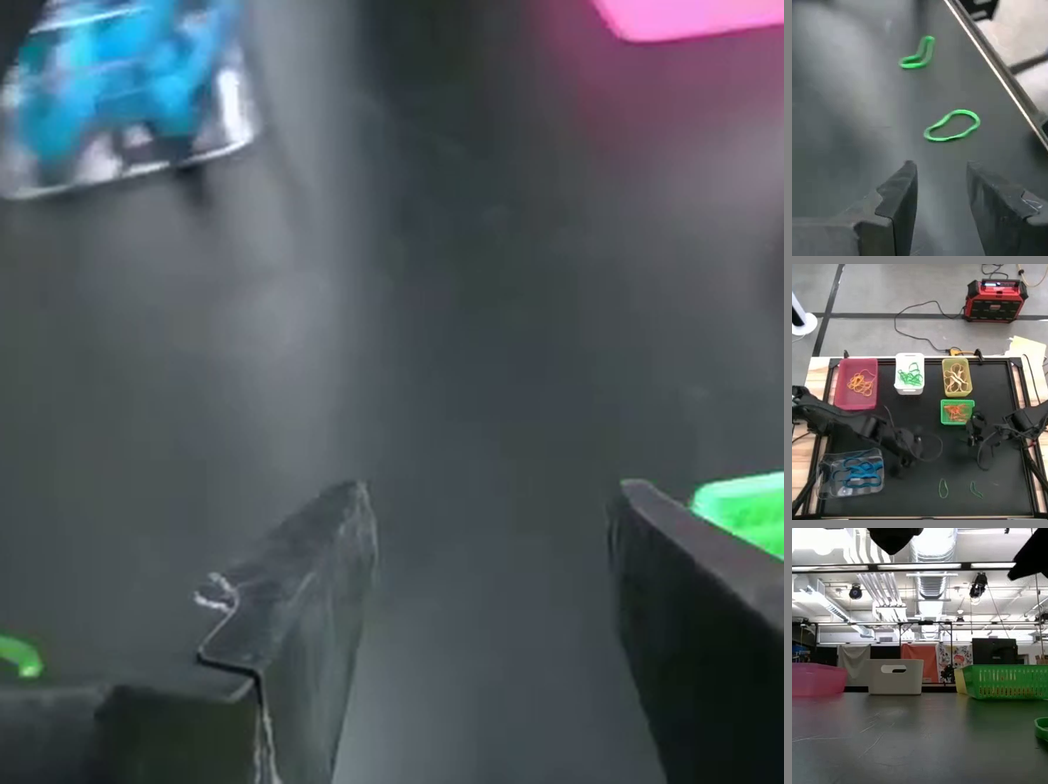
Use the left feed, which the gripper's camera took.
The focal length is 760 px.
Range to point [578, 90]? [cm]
~42.9 centimeters.
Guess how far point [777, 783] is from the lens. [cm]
~6.4 centimeters.
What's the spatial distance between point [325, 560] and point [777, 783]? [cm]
~4.6 centimeters.
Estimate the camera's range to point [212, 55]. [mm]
~445 millimeters.
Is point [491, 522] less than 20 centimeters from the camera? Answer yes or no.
No.
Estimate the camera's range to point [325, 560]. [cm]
~7.9 centimeters.
